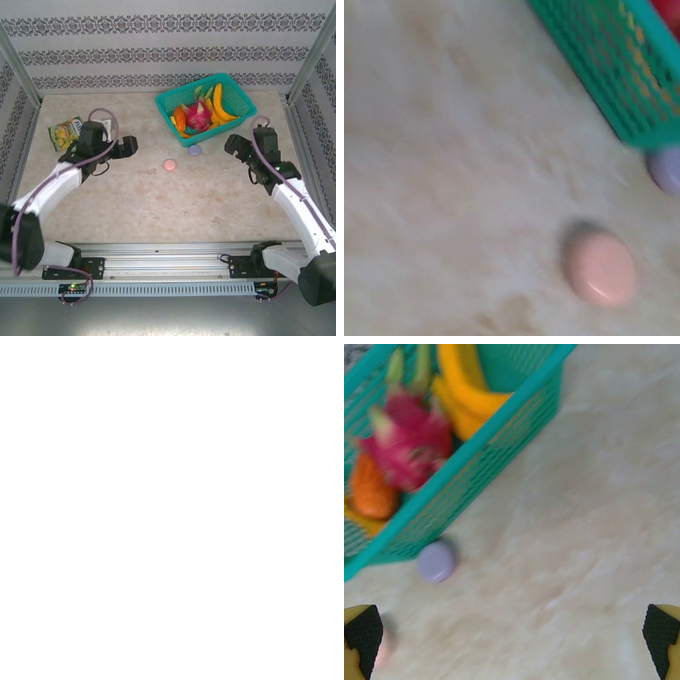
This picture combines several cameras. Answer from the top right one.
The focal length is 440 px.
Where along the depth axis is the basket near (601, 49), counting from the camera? 12.5 in
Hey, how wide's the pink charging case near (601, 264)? 1.9 in
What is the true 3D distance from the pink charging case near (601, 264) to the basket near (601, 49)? 5.9 in
